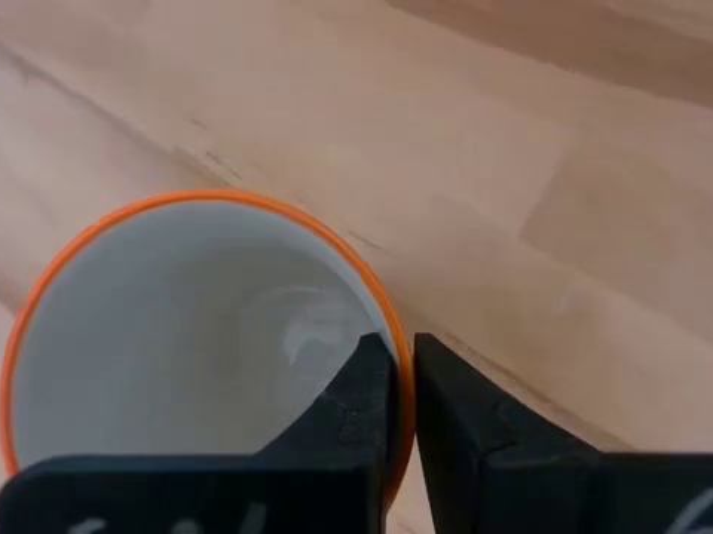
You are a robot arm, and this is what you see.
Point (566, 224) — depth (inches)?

7 inches

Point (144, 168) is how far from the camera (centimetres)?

27 centimetres

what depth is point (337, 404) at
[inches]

3 inches

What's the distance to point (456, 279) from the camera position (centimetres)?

20 centimetres

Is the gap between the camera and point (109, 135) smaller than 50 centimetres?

yes

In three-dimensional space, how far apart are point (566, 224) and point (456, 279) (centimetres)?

5 centimetres

